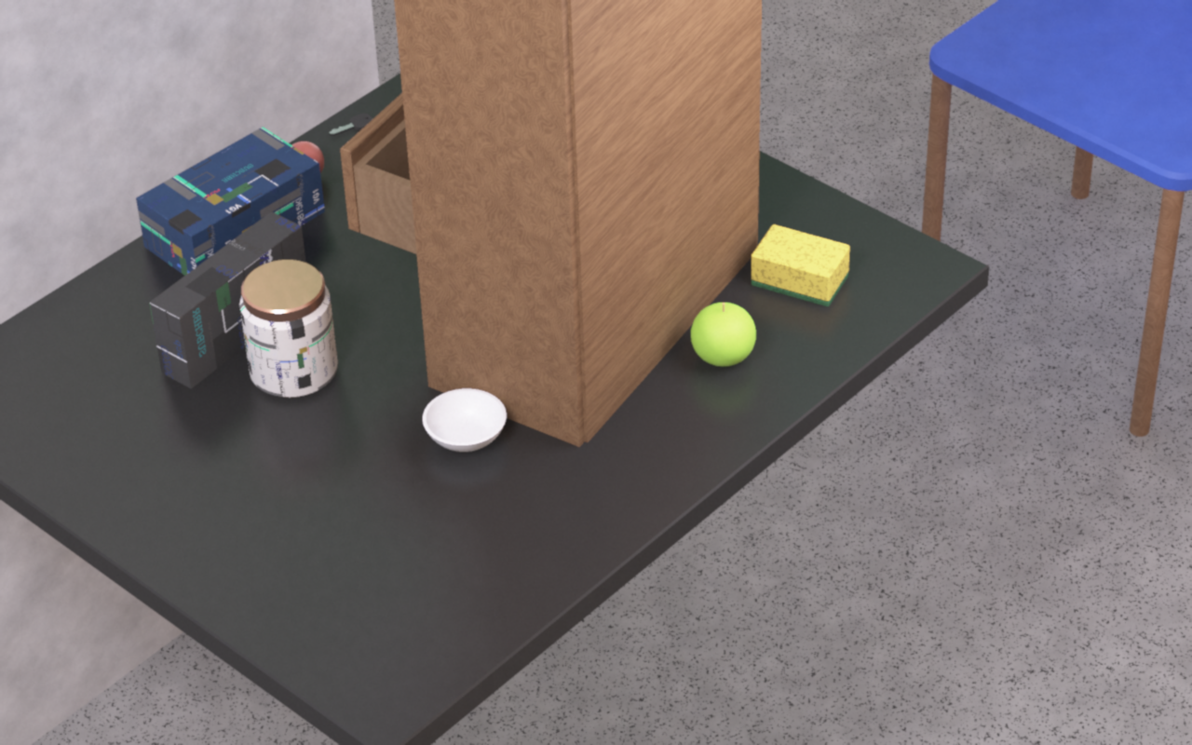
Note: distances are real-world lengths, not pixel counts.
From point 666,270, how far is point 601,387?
13.5cm

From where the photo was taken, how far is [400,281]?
278.4cm

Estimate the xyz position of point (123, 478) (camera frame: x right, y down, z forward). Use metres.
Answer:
(-0.445, 0.100, 2.578)

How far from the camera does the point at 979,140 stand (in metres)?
4.339

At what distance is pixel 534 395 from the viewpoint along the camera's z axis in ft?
8.478

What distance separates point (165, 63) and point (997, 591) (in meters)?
1.304

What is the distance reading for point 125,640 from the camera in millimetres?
3500

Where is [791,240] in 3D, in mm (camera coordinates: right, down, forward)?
(196, -133, 2753)

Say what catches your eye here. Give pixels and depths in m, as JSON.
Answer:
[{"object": "jar", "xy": [288, 329], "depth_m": 2.592}]

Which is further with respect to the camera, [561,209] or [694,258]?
[694,258]

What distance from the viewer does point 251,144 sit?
285.5cm

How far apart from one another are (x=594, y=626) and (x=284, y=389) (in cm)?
102.8

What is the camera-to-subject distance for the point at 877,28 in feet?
15.018

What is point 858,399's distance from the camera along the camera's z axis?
389.0cm

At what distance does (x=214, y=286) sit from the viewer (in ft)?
8.667

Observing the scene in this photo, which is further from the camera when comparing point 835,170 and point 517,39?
point 835,170

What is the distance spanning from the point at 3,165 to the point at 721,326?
85.1 centimetres
